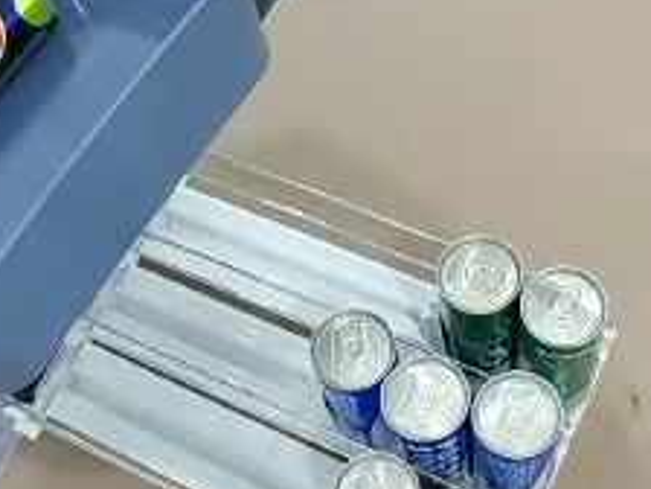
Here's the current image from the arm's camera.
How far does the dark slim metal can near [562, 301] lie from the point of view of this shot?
approximately 60.8 cm

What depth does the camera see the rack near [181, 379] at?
approximately 76.5 cm

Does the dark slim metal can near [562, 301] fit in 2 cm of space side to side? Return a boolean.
false

